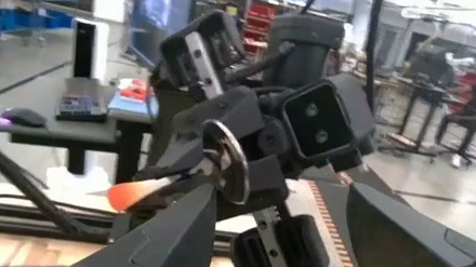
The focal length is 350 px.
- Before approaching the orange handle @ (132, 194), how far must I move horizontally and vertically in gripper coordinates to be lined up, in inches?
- 3.2 inches left, 1.8 inches down
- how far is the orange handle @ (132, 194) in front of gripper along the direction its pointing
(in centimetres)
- 8.8 centimetres
